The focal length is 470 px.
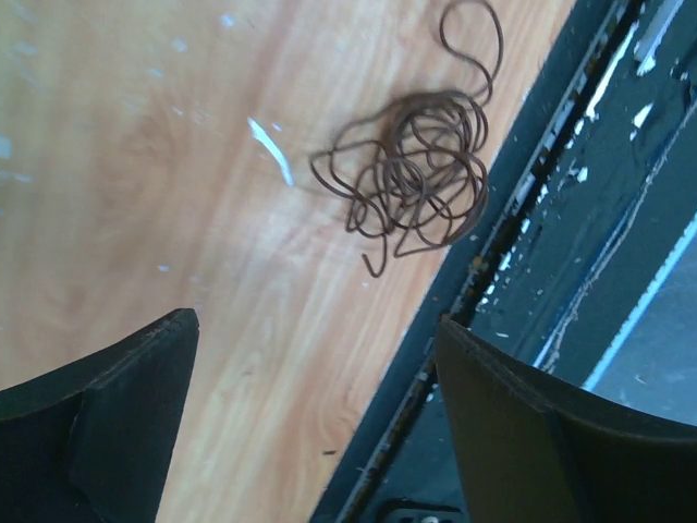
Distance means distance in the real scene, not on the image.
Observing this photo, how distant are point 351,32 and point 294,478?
255 mm

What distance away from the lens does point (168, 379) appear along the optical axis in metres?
0.12

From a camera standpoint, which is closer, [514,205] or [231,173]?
[231,173]

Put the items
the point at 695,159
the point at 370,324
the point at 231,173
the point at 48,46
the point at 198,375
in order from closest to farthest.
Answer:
the point at 48,46 → the point at 231,173 → the point at 198,375 → the point at 370,324 → the point at 695,159

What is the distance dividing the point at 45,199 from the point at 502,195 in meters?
0.23

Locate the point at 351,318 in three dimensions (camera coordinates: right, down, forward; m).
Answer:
(0.001, 0.031, 0.259)

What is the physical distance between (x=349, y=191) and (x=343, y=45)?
65 millimetres

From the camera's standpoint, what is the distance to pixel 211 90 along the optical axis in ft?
0.63

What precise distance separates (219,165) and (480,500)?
16.2 cm

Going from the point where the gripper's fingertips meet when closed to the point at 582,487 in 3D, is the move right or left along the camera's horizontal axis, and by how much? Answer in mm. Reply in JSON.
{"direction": "right", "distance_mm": 44}

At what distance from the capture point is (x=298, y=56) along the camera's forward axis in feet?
0.65

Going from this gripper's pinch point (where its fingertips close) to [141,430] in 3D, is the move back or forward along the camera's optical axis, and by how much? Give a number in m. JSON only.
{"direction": "back", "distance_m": 0.047}

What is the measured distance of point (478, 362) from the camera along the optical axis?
109mm

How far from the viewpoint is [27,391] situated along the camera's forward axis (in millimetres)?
78

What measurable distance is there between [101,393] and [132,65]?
0.474ft

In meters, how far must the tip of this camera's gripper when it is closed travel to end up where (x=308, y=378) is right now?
0.13

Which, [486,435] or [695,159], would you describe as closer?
[486,435]

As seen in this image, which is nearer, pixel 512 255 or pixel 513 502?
pixel 513 502

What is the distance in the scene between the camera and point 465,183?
0.25m

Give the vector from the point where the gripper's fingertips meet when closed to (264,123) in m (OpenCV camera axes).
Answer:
(-0.026, -0.080, 0.055)

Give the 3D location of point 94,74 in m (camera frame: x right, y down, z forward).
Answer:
(-0.098, -0.072, 0.174)

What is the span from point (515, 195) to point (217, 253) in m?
0.17

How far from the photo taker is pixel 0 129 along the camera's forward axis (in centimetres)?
17.0

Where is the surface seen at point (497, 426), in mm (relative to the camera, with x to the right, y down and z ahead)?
(30, 33, 97)

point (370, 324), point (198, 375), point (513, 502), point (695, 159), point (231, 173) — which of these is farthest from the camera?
point (695, 159)

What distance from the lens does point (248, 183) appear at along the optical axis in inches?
8.32

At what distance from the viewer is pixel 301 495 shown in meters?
0.30
